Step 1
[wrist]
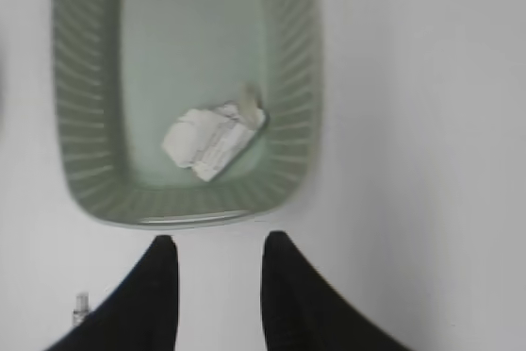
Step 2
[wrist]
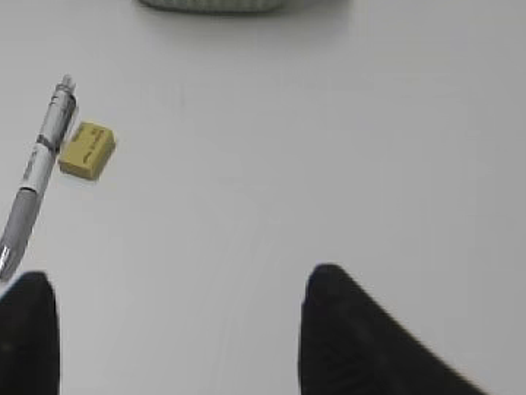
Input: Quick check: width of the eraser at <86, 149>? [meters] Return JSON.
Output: {"value_m": 0.026}
